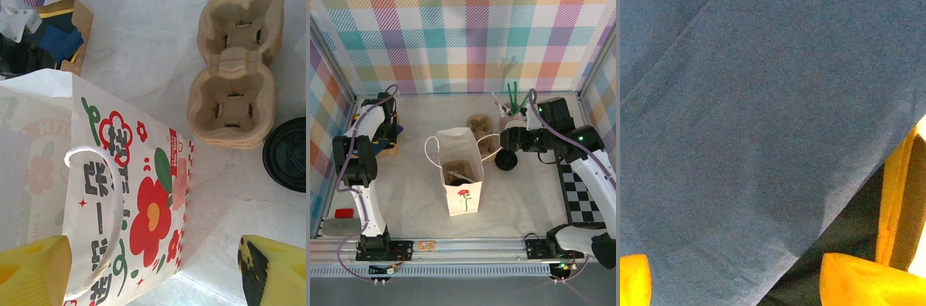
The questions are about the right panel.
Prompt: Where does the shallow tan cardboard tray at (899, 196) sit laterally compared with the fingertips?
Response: 4.5 cm to the right.

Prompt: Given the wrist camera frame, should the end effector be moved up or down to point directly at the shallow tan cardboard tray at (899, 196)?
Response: Up.

